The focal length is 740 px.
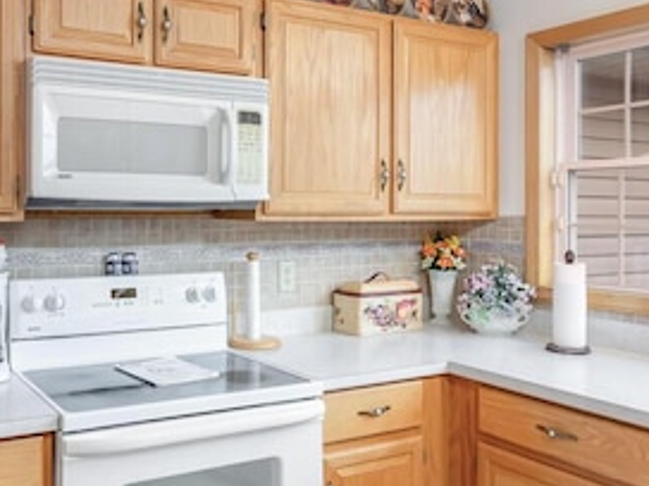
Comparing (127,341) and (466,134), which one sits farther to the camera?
(466,134)

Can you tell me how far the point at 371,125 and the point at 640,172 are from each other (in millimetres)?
948

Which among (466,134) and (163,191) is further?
(466,134)

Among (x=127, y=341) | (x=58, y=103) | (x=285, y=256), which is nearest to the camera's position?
(x=58, y=103)

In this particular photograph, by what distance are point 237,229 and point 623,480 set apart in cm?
139

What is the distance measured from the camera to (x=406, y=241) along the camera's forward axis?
3103mm

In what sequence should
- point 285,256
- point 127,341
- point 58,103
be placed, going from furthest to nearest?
point 285,256, point 127,341, point 58,103

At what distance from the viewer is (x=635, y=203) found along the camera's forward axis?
275 centimetres

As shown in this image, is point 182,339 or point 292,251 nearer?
point 182,339

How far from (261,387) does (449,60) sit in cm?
151

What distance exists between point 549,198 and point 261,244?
110 cm

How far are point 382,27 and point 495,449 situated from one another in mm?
1422

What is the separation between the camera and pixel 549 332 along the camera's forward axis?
2859 millimetres

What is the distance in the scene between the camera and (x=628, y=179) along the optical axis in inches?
109

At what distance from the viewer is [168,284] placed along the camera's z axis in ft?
7.47

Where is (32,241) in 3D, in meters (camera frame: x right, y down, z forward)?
(-0.91, 0.00, 2.17)

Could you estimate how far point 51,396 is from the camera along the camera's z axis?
175 centimetres

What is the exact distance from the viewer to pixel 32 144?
70.9 inches

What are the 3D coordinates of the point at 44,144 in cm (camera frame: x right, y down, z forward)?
(-73, -26, 181)

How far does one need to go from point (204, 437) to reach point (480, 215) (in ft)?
5.19

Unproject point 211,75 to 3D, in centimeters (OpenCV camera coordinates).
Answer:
(-34, -50, 213)

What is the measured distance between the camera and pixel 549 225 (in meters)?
2.92

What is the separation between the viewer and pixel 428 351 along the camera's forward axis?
2.51 metres
